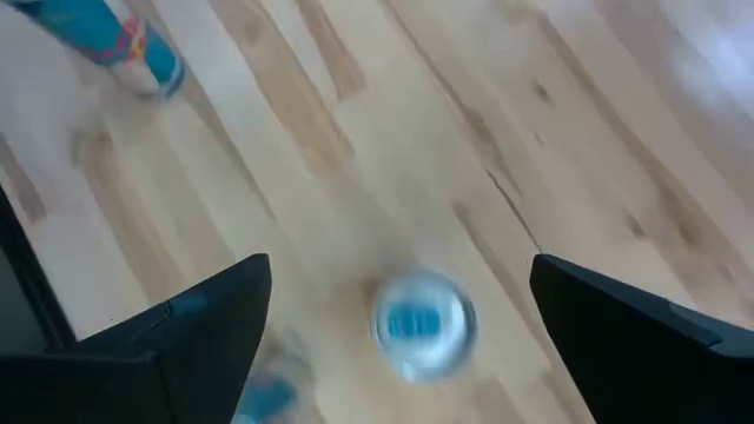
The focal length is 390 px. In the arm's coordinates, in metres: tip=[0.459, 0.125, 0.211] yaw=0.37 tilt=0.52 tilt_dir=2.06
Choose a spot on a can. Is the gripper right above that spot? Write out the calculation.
Can: at (422, 317)
Spot straight below the gripper: (405, 272)
Gap right in the image ≈ 0.007 m
Gap up in the image ≈ -0.022 m
Image right, in the arm's axes = (cos(yaw), sin(yaw)) = (cos(0.37), sin(0.37)) = (0.932, 0.362)
Image up, in the arm's axes = (-sin(yaw), cos(yaw)) = (-0.362, 0.932)
Move = gap right × image right + gap up × image up = 0.007 × (0.932, 0.362) + (-0.022) × (-0.362, 0.932) = (0.014, -0.018) m
New position = tip + move = (0.459, 0.125) + (0.014, -0.018) = (0.473, 0.107) m
Length of the move = √(0.014² + (-0.018)²) = 0.023 m
Lined up (within 0.02 m)? 0.023 ≥ 0.02, so no
